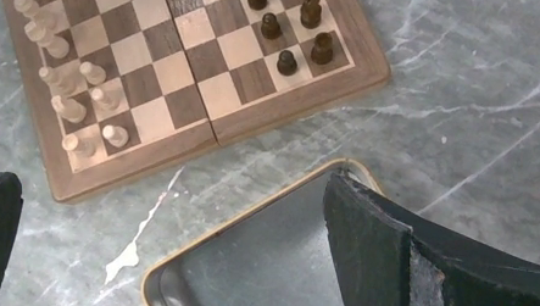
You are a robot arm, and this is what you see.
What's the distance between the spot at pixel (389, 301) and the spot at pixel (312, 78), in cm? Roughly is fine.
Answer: Approximately 33 cm.
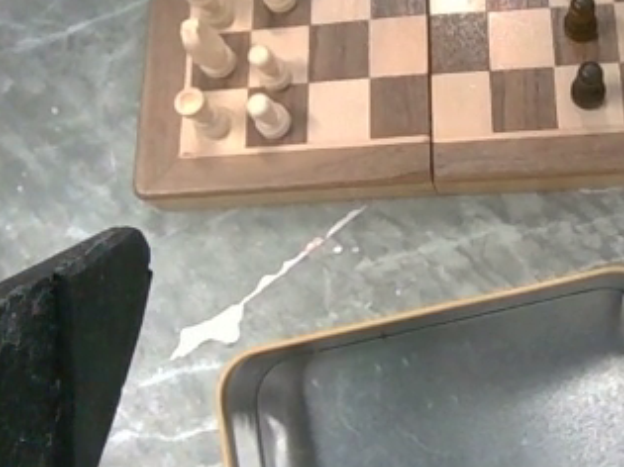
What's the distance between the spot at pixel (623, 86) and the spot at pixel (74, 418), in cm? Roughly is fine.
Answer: Approximately 31 cm.
